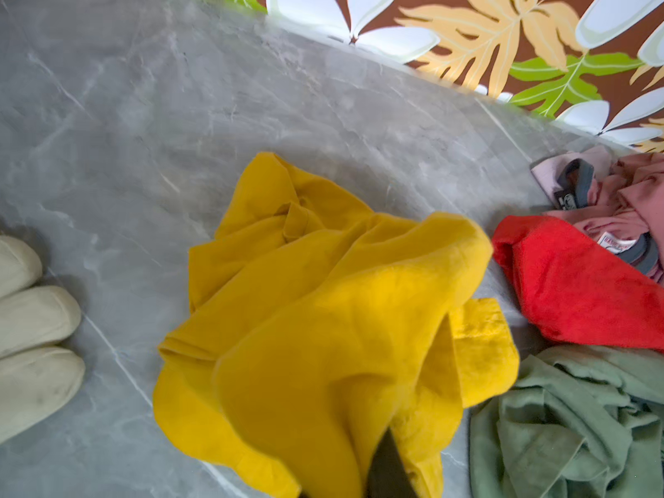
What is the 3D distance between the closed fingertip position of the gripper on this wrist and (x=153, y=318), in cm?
18.6

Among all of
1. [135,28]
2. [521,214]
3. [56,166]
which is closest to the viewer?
[56,166]

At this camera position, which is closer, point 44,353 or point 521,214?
point 44,353

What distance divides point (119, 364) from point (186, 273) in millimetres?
69

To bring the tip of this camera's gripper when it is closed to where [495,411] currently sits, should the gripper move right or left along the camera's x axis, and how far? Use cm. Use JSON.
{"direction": "right", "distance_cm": 14.0}

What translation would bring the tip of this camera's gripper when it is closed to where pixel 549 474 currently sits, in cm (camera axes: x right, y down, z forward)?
(15.0, 10.2, 9.5)

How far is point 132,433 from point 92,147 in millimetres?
208

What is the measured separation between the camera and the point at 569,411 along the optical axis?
225mm

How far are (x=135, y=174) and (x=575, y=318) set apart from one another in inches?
16.57

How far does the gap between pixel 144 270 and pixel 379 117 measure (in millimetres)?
284

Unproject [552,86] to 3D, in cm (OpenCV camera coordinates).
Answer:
(35.6, -24.5, 41.7)

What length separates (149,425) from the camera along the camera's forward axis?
201 mm

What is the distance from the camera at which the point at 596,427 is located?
213 millimetres

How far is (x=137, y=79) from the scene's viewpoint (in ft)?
0.889

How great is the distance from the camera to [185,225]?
24.4 centimetres

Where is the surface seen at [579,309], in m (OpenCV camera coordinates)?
(0.244, 0.055, 0.255)

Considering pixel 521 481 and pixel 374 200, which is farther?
pixel 374 200

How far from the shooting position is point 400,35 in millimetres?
372

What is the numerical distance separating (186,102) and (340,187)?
165 mm

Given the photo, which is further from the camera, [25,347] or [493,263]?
[493,263]

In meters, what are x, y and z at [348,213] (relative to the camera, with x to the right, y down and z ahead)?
(0.017, -0.031, 0.263)

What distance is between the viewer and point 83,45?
268 millimetres

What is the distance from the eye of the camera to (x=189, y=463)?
20.0 centimetres

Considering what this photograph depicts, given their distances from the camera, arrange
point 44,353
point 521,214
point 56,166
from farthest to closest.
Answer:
point 521,214 → point 56,166 → point 44,353

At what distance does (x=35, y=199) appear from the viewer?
8.79 inches

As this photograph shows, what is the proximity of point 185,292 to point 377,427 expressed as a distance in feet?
0.668

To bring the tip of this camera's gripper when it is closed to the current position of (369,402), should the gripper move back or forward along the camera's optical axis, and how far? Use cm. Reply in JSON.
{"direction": "back", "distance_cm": 2.6}
